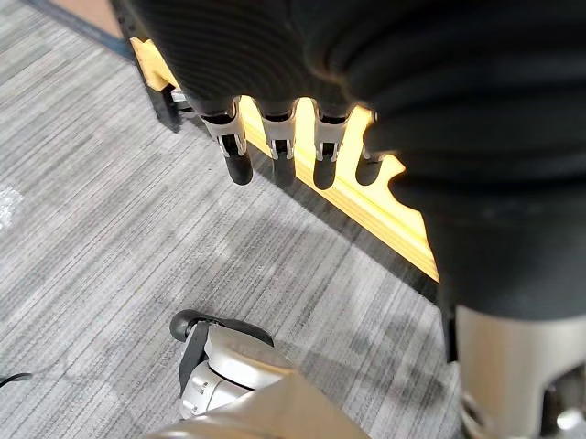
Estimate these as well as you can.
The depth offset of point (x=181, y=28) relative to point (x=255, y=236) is -51cm.
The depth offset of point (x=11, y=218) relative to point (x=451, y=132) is 48cm.
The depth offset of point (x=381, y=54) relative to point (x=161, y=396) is -44cm.
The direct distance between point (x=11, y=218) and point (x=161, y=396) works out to 44cm.
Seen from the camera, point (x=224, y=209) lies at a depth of 59cm.
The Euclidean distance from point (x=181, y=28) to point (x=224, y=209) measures 54cm.
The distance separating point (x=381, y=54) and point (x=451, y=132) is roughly 2cm.
